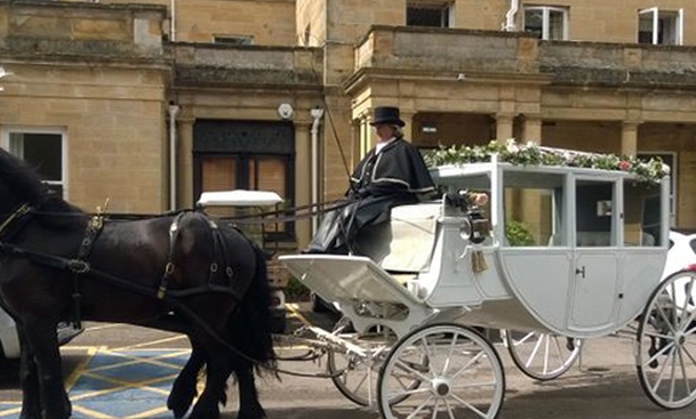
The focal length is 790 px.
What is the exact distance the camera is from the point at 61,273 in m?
5.36

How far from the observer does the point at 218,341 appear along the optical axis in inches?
220

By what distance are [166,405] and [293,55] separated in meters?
12.4

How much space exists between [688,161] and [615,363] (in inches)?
495

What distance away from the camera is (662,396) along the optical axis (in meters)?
7.60

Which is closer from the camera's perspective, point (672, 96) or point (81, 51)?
point (81, 51)

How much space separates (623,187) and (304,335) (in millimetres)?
3101

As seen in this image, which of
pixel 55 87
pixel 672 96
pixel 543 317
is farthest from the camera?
pixel 672 96

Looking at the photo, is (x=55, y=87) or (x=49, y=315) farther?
(x=55, y=87)

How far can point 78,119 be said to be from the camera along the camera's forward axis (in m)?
14.8

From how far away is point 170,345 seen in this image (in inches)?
420

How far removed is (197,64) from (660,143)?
1174 cm

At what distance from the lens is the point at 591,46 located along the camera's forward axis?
18.3 m

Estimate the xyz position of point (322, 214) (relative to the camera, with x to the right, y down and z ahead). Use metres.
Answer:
(-0.20, 0.04, 6.18)

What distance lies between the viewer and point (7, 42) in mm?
14416

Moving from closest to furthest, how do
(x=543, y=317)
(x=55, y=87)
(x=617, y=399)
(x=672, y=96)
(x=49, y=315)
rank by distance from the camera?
(x=49, y=315) → (x=543, y=317) → (x=617, y=399) → (x=55, y=87) → (x=672, y=96)

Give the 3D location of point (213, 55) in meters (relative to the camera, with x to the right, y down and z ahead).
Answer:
(-3.06, -3.49, 17.91)

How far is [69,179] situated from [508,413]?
421 inches

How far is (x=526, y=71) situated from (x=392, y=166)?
11.4 meters

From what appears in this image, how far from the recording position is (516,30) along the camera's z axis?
18580 mm

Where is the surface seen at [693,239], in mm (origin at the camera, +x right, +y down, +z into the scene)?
(5518, 481, 12739)

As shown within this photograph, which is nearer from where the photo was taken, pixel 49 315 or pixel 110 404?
pixel 49 315

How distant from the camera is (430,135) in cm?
1831
